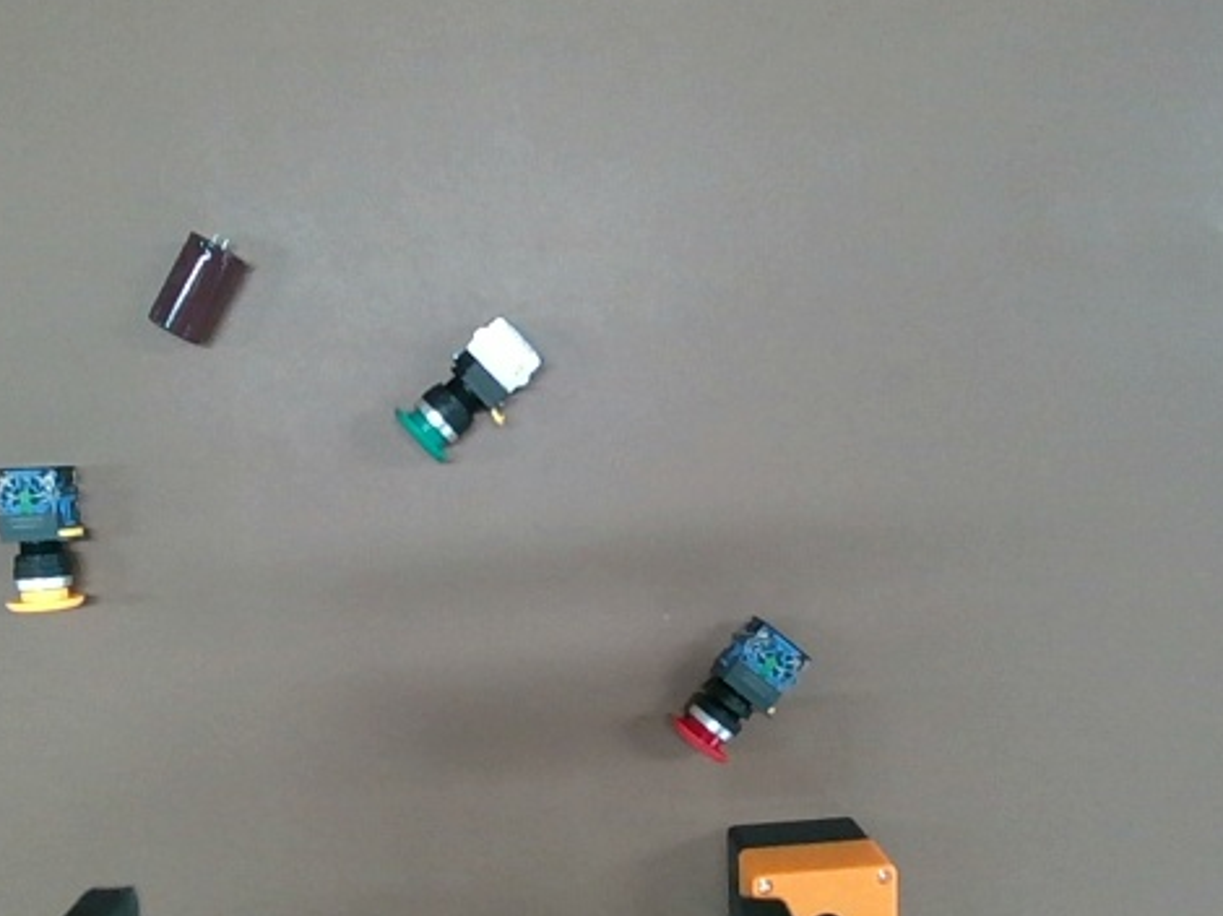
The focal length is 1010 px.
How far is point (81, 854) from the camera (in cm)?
59.2
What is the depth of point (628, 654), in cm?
57.5
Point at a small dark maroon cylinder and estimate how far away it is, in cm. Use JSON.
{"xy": [206, 274], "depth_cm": 51.5}
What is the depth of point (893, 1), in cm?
52.0
